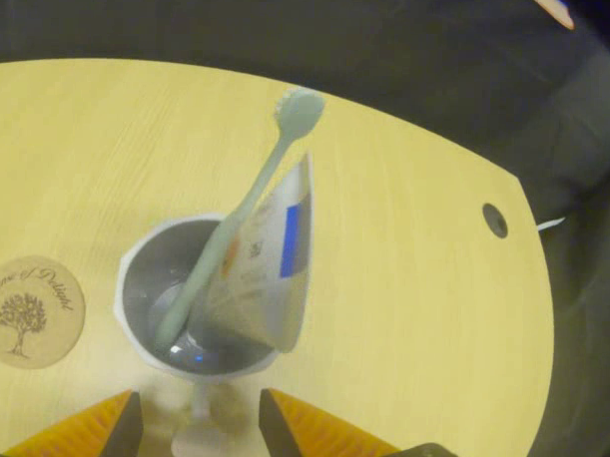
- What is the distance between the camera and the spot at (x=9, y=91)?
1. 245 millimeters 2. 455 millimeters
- 1.
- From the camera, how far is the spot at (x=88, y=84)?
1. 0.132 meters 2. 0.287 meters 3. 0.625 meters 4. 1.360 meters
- 2.
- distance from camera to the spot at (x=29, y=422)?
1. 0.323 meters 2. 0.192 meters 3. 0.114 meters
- 3.
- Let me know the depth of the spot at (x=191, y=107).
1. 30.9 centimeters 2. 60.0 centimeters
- 1.
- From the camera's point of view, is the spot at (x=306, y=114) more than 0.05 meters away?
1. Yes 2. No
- 1.
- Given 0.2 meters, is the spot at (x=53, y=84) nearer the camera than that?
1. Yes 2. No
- 2.
